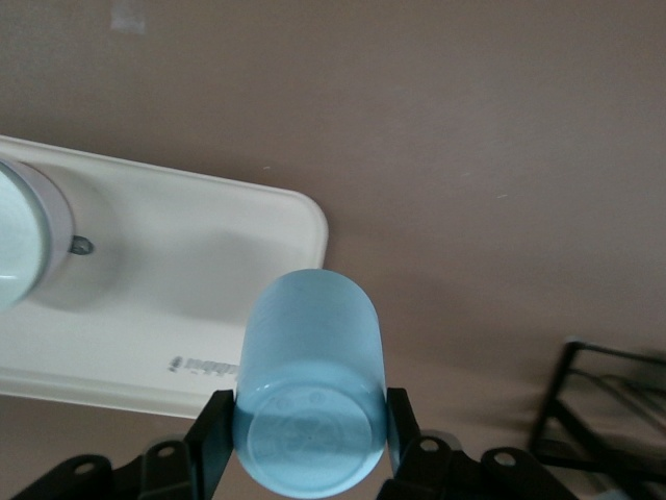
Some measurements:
Camera distance of the spot at pixel (116, 81)? Use a full sentence.
The range from the camera to the spot at pixel (116, 81) is 302 mm.

I need to know which of the spot at pixel (462, 485) and the spot at pixel (575, 172) is farther from the camera. Use a full sentence.
Of the spot at pixel (462, 485) and the spot at pixel (575, 172), the one with the larger depth is the spot at pixel (575, 172).

I want to know how far the spot at pixel (198, 221) is from the camera. Use a full sentence.
The range from the camera to the spot at pixel (198, 221) is 330 mm.

